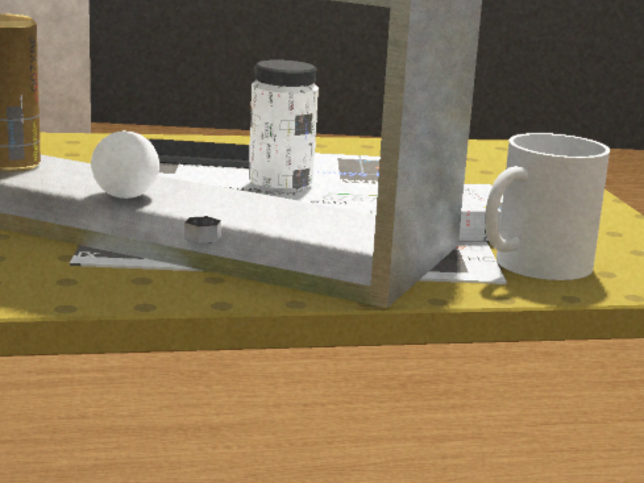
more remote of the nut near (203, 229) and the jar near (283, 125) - the jar
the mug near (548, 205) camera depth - 905 mm
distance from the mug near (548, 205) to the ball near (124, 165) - 351 mm
